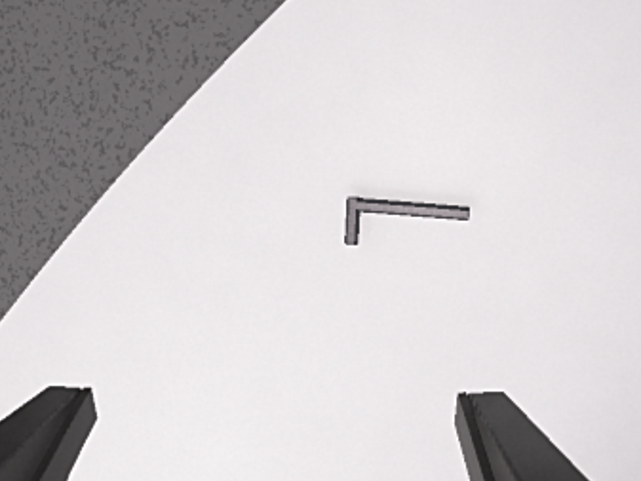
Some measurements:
**Question:** How far away from the viewer does the surface at (132, 175) sit? Answer in m. Leave out the unit.
**Answer:** 0.389

**Question:** What is the direct line distance between the surface at (330, 293) and the hex key at (396, 208)? Answer in m. Leave out the unit.
**Answer:** 0.064

**Question:** What's the straight distance from the surface at (533, 261) over to the surface at (175, 337)? Answer in m. Leave out the unit.
**Answer:** 0.219

**Question:** What depth would a depth sensor at the camera report for the surface at (141, 124)? Answer in m. Leave out the unit.
**Answer:** 0.382

**Question:** What's the length of the vector from the surface at (358, 166) to the surface at (141, 124)? Answer in m. Leave out the unit.
**Answer:** 0.132

